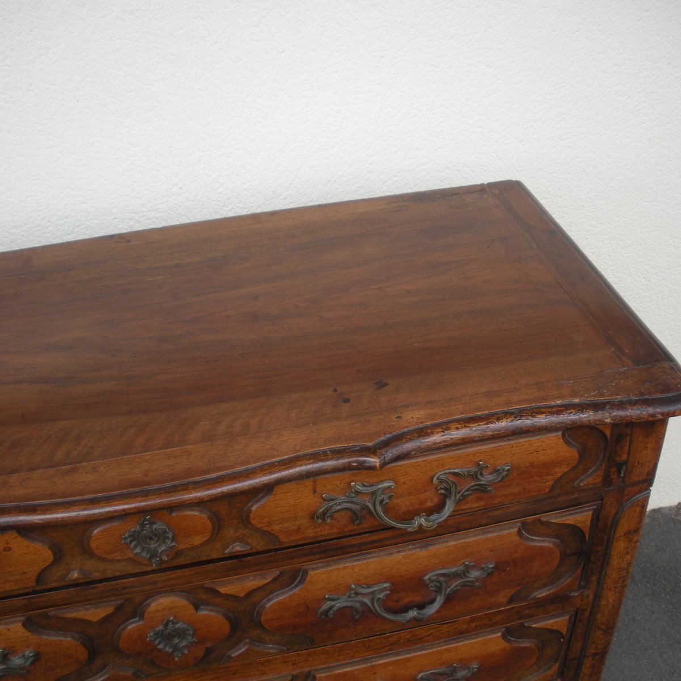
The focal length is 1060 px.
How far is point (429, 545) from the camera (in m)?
1.130
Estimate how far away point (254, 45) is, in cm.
128.9
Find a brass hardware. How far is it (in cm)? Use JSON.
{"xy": [422, 518], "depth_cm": 107.3}
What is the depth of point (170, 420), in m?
1.028
